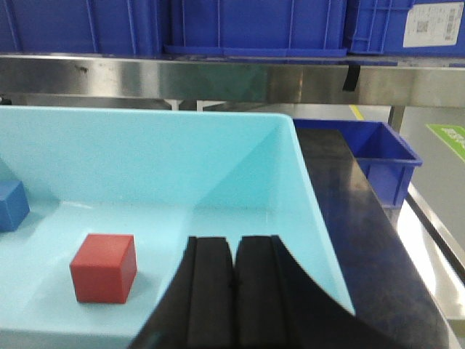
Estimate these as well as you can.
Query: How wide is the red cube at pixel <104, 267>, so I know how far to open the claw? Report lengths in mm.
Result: 49
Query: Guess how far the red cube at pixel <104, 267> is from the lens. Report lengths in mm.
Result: 239
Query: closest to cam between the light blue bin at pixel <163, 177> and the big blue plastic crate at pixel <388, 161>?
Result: light blue bin
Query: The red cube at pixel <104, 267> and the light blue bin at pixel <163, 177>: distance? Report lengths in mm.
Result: 134
